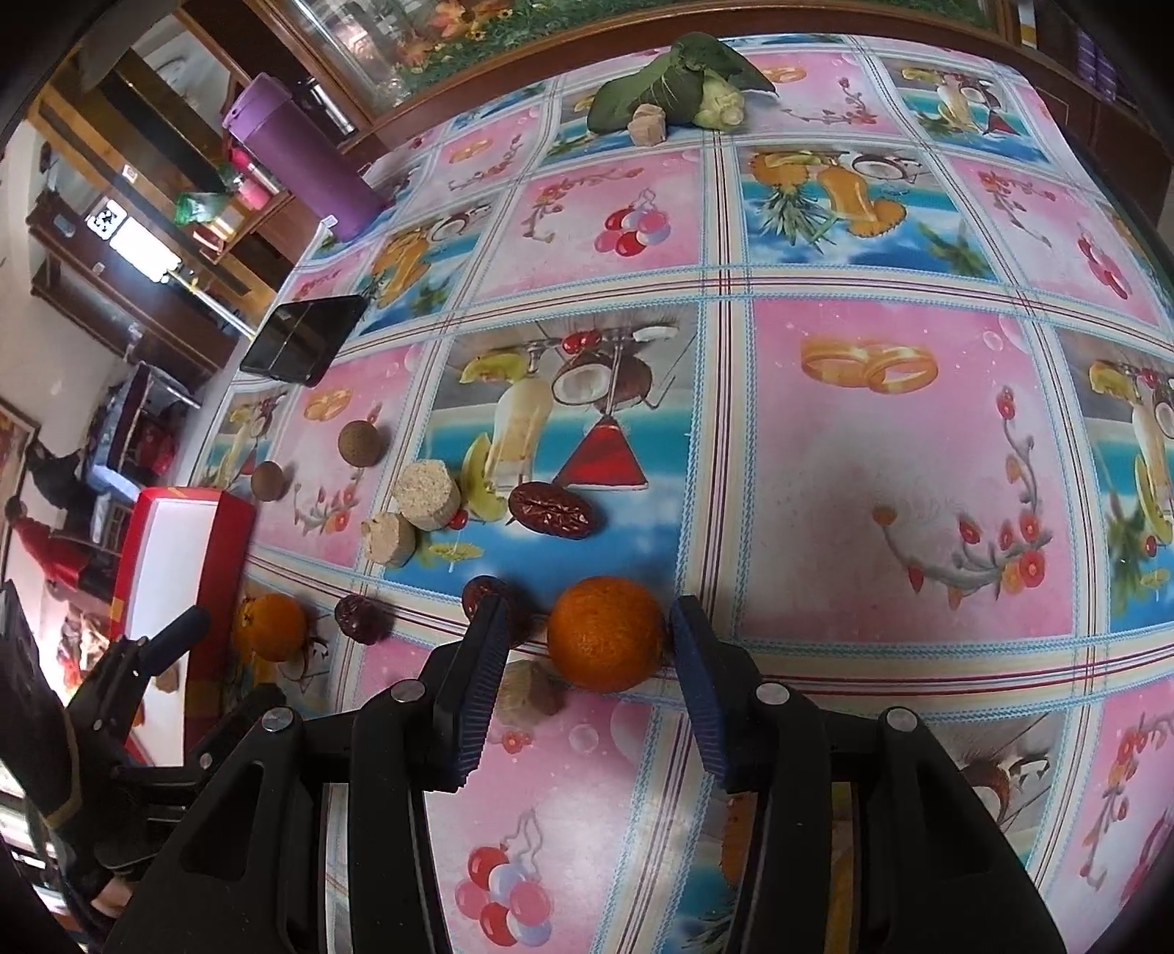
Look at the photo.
Operator: A shout from the camera bounces off each object. Which of the purple bottle @ (320,183) or the orange @ (605,627) sends its echo back slower? Answer in JSON.
Robot: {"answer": "the purple bottle"}
Operator: Does the black phone come before or after the image centre in a right-to-left scan? Answer in JSON.
Robot: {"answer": "after"}
Operator: If a person described the purple bottle @ (320,183) as being to the left of the orange @ (605,627) here, did they make an error? Answer in JSON.
Robot: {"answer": "no"}
Operator: If the orange @ (605,627) and the black phone got mixed up and traded places, where would the orange @ (605,627) sit relative to the black phone afterward, left or right? Answer in JSON.
Robot: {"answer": "left"}
Operator: Suppose the image is a map with north at the bottom. Is the purple bottle @ (320,183) north of the dark date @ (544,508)? Answer in JSON.
Robot: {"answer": "no"}
Operator: Switching sharp focus from the black phone to the orange @ (605,627), should the focus distance move nearer or farther? Answer in JSON.
Robot: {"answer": "nearer"}
